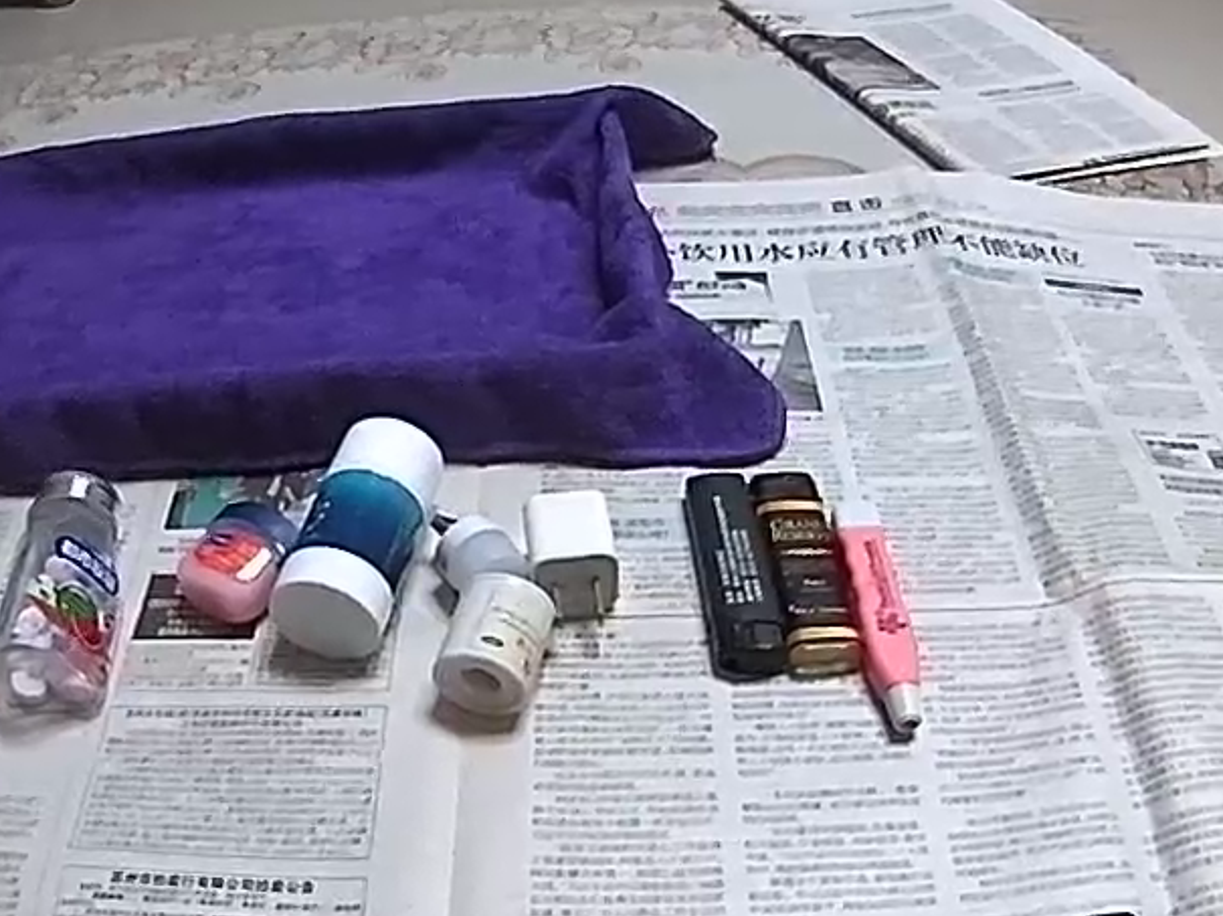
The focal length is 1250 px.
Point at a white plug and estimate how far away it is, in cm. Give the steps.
Position in the image: (573, 553)
Edges: (570, 490), (570, 619)
Apparent size = 619 − 490 = 129 px
Real size ≈ 4.0 cm
Distance = focal length × real size / apparent size = 1250 × 4.0 / 129 = 38.8 cm
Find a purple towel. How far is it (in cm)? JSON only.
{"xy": [265, 306], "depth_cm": 50.6}
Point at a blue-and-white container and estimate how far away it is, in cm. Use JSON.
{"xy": [356, 532], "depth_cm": 37.1}
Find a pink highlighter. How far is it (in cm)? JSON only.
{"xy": [880, 629], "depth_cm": 36.0}
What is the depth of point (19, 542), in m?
0.422
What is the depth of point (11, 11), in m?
2.031
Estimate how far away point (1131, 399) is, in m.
0.441
